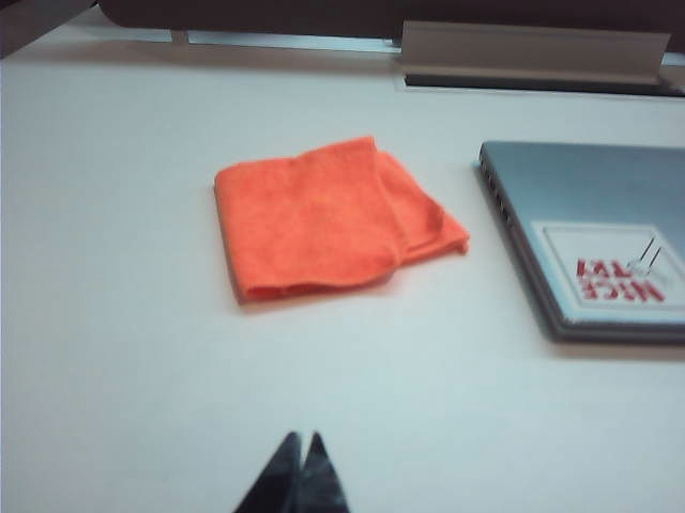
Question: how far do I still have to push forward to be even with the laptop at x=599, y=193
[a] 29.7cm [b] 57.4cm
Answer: a

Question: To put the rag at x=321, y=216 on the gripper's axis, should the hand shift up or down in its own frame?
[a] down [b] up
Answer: a

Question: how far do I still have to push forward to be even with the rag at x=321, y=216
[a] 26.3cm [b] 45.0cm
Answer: a

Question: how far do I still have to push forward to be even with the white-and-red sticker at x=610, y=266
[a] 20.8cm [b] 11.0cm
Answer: a

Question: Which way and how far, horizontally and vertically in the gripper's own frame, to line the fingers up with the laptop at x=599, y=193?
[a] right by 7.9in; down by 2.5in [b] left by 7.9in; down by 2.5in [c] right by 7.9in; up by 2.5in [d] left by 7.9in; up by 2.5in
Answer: a

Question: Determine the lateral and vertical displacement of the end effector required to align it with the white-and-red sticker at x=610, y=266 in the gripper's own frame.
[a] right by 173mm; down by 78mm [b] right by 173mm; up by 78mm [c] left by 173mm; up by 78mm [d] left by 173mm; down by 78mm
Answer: a

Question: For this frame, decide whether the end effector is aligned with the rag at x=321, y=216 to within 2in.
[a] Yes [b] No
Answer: b

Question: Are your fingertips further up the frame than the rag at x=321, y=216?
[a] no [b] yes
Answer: a

